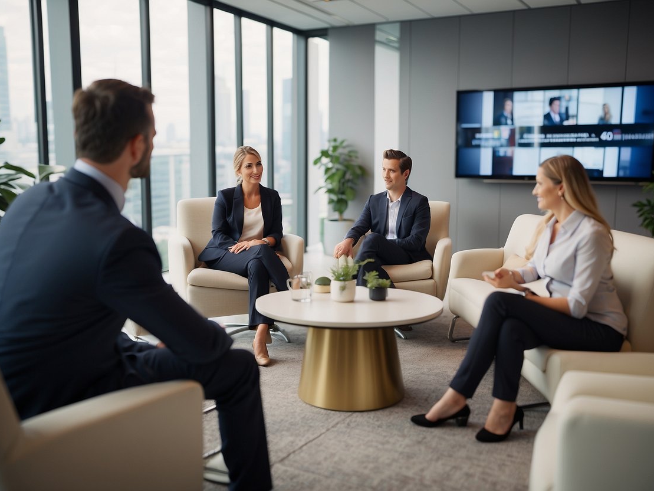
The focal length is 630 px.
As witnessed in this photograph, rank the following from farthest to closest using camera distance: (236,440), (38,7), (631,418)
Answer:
(38,7) → (236,440) → (631,418)

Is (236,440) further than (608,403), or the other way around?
(236,440)

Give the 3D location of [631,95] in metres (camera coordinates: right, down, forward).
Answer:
(2.74, -1.35, 5.69)

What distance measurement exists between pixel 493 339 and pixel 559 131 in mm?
4098

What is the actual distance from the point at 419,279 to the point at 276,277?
973mm

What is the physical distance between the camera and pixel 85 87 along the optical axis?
1.71 metres

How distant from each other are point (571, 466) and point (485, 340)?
1033mm

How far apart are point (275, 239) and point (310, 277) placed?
1004mm

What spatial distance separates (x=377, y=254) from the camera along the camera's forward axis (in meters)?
4.18

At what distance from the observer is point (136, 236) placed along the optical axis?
1561mm

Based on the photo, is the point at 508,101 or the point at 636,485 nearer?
the point at 636,485

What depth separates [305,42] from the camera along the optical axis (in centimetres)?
748

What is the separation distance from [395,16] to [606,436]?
227 inches

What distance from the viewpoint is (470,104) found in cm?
641

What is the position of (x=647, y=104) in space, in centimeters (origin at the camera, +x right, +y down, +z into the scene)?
(285, -125, 563)

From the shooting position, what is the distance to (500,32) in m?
6.24

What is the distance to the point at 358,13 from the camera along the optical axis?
643 centimetres

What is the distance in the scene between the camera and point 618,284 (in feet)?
9.12

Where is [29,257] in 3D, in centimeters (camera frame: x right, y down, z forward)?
(-73, 3, 152)

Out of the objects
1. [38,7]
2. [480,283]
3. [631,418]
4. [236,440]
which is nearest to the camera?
[631,418]

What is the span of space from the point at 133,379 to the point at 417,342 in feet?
8.13

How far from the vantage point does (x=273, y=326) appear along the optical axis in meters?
4.10

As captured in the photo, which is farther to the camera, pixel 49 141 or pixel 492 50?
pixel 492 50
